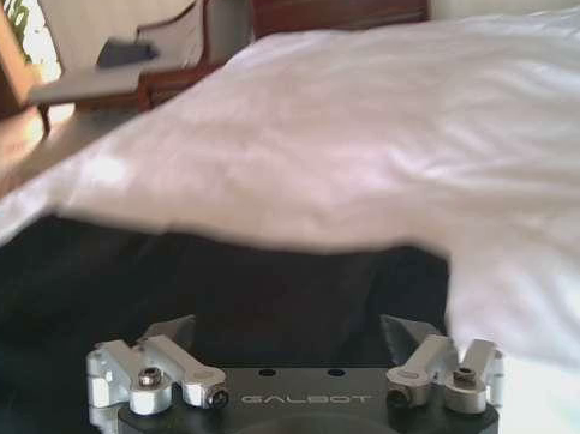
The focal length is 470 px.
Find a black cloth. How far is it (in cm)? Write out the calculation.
Pixel: (119, 52)
Opposite edges: (98, 55), (152, 45)
Size in pixels = √((152 - 98)² + (55 - 45)²) = 55 px
Physical size ≈ 43.7 cm
Depth = focal length · physical size / size in pixels = 470 · 43.7 / 55 = 373.4 cm
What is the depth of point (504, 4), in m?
3.017
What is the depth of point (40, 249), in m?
0.485
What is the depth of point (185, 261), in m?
0.451
